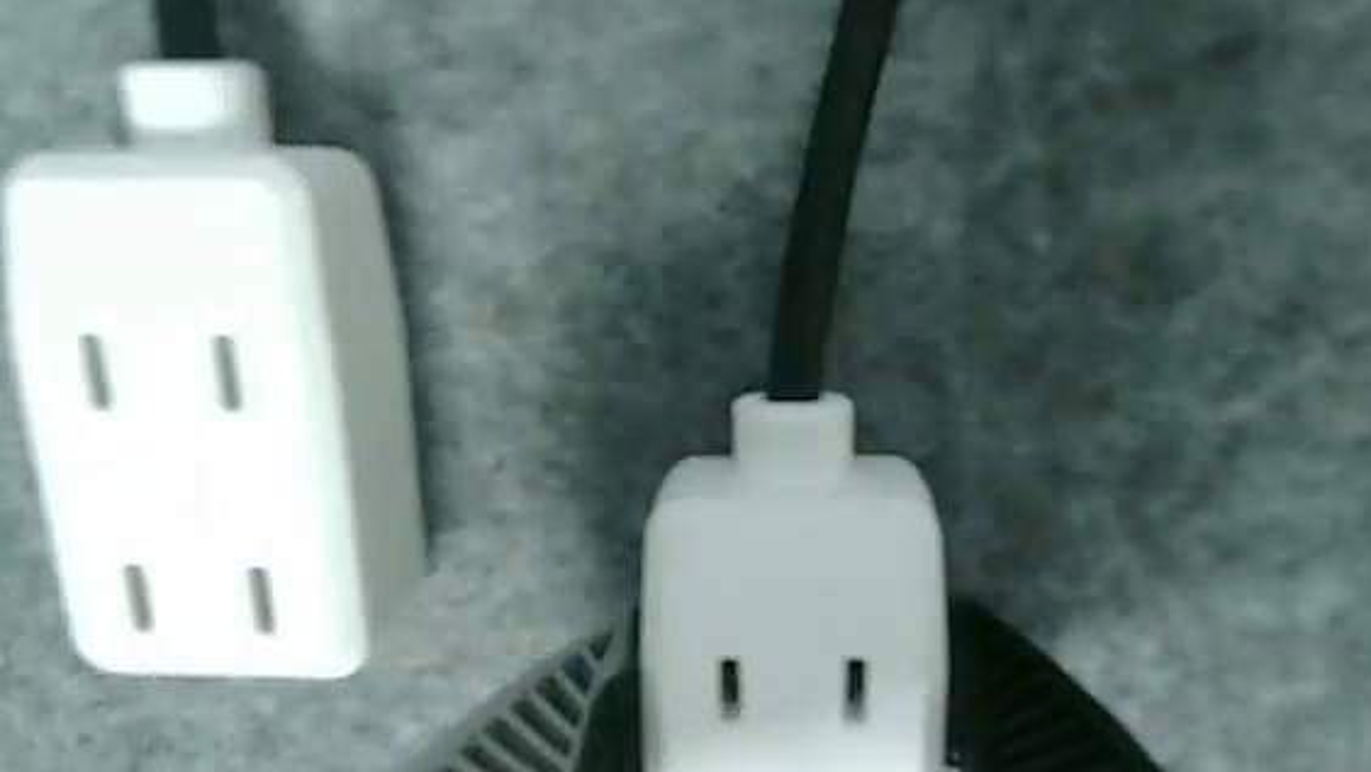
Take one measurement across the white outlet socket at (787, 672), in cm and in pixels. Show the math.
Actual span: about 2.9 cm
Opposite edges: (641, 672), (948, 672)
Span in pixels = 948 - 641 = 307 px
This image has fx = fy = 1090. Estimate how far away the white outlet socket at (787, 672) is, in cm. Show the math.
Depth = focal length * actual span / span in pixels = 1090 * 2.9 / 307 = 10.3 cm
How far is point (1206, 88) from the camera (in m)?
0.109
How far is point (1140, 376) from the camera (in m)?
0.118
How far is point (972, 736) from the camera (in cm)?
10.1
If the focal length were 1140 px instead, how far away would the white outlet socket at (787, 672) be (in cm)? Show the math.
Depth = focal length * actual span / span in pixels = 1140 * 2.9 / 307 = 10.8 cm
